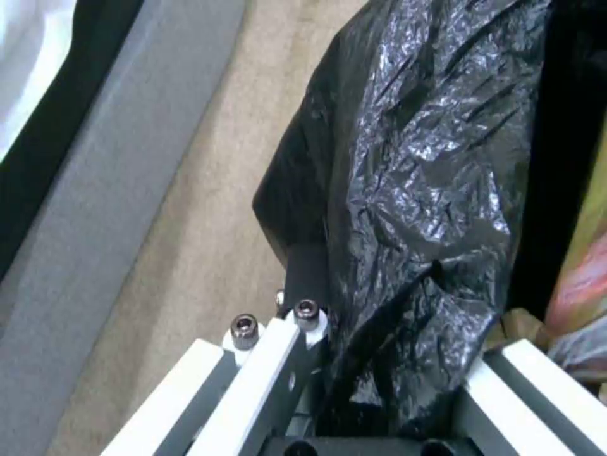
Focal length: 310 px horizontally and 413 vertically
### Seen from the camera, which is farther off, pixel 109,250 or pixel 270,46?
Pixel 270,46.

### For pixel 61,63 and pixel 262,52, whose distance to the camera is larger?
Pixel 262,52.

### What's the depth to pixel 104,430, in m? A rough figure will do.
0.42 meters.

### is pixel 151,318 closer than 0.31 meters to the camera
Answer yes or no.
No.

